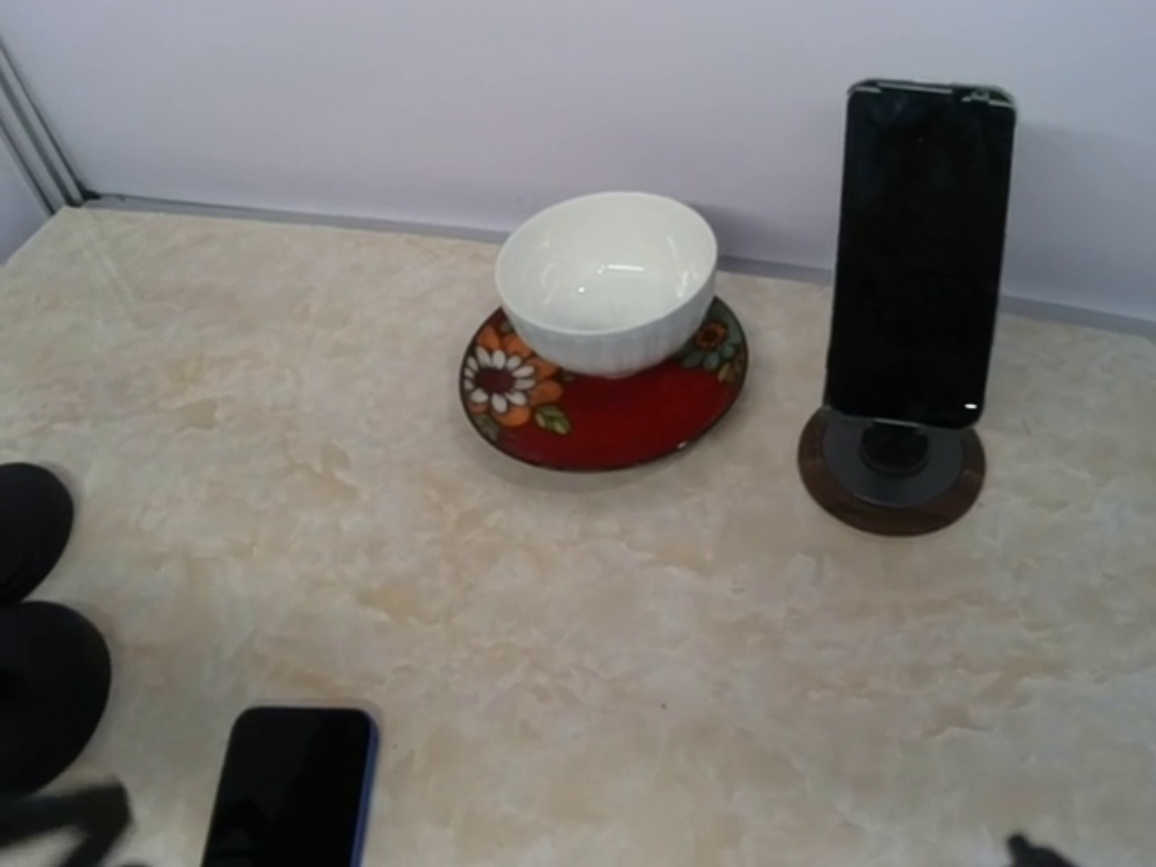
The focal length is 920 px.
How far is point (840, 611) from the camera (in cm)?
40.3
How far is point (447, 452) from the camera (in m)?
0.504
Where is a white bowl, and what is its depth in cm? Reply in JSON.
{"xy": [605, 280], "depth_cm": 51.9}
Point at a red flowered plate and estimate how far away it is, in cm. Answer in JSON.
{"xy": [674, 412], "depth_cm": 48.7}
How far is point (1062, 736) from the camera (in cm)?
34.6
